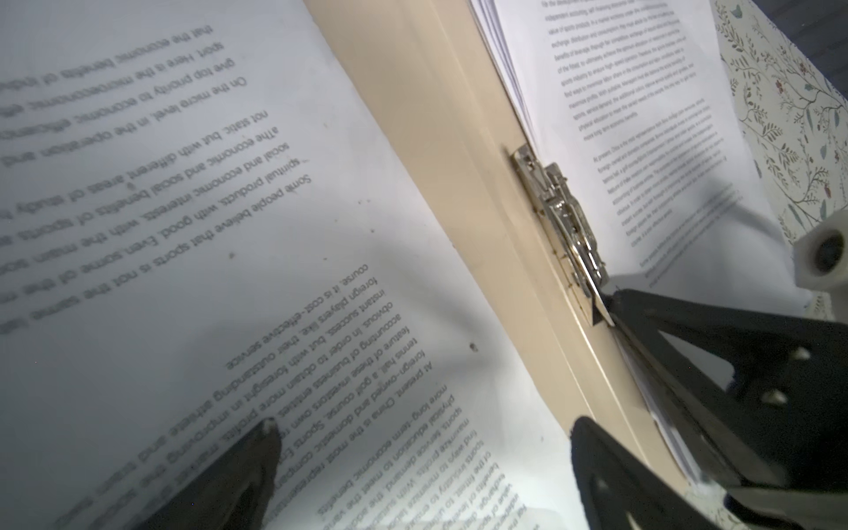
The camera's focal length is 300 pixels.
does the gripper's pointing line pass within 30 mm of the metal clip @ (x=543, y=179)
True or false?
False
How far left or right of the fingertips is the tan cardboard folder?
5 mm left
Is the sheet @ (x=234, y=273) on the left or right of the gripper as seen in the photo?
Left
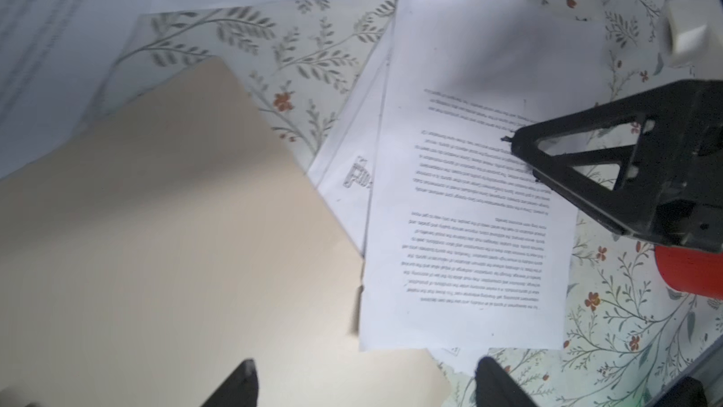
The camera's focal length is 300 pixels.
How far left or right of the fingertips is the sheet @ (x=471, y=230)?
95 mm right
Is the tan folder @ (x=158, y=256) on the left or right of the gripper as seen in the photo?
Left
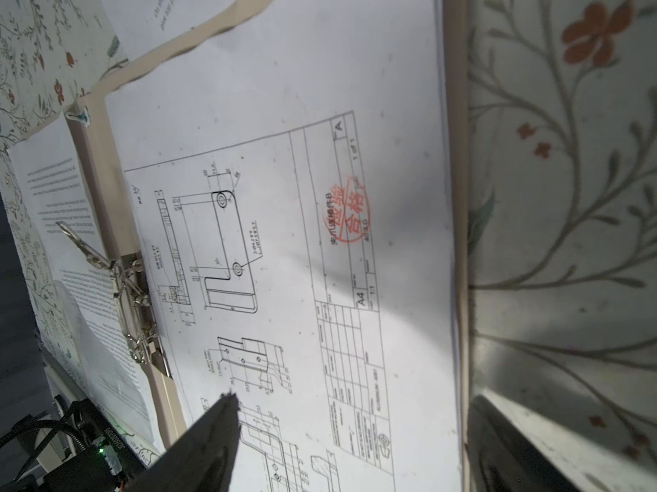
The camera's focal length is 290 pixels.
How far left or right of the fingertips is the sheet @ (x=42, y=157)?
293 mm left
